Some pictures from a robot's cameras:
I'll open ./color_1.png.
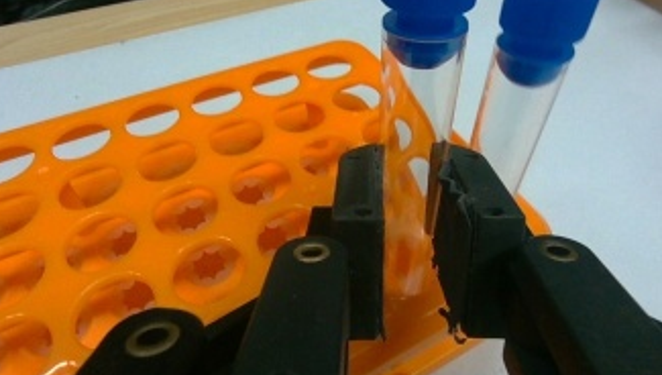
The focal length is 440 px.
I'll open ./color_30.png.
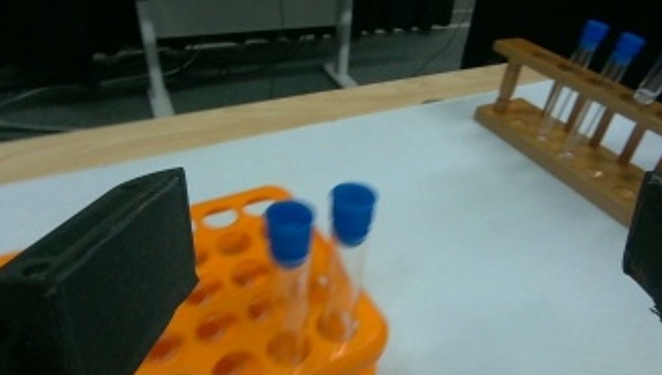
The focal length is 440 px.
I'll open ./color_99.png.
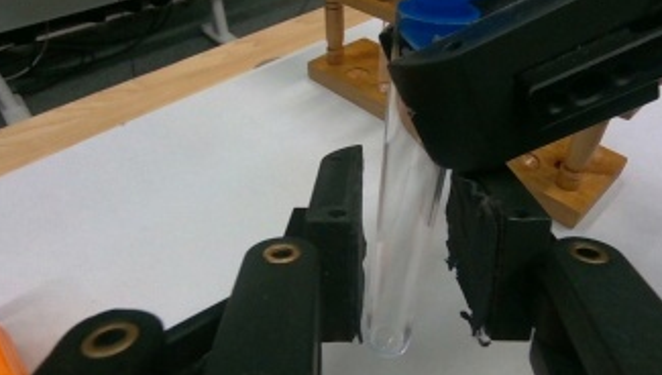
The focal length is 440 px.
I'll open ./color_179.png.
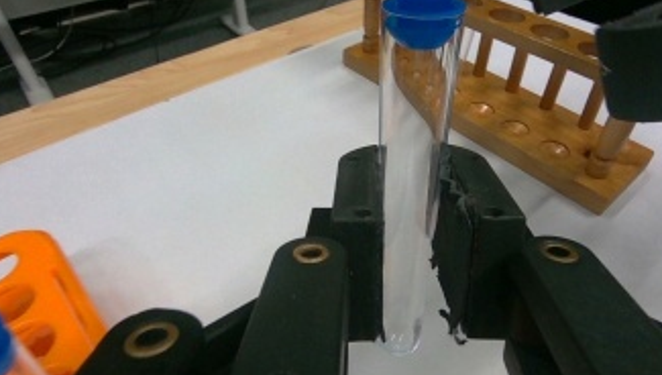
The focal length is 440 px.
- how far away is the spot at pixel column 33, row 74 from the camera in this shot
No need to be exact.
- 1447 millimeters
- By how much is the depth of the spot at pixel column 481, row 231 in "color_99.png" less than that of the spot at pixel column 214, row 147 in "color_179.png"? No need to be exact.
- 236 millimeters
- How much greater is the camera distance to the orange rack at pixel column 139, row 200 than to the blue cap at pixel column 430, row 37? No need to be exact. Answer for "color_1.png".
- 73 millimeters
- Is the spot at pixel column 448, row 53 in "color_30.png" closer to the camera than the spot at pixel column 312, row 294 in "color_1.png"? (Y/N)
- N
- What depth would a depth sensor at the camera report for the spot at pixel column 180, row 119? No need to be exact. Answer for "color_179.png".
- 336 millimeters
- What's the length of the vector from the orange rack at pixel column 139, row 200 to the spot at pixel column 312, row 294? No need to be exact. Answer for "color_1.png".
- 88 millimeters
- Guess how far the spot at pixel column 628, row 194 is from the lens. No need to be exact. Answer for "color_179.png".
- 265 millimeters
